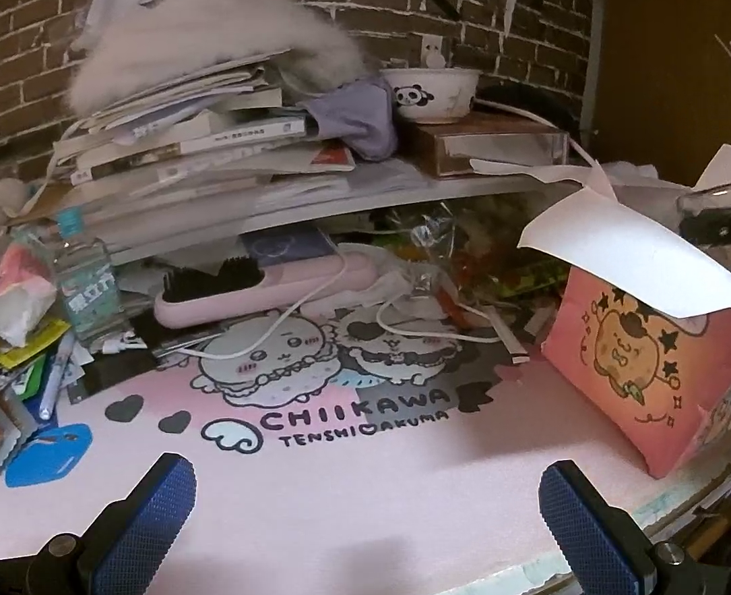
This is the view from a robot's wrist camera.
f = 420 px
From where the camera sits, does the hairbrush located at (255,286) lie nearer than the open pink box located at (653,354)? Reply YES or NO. NO
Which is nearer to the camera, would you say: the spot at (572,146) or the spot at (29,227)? spot at (29,227)
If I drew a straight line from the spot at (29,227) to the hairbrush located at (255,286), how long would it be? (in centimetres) 28.3
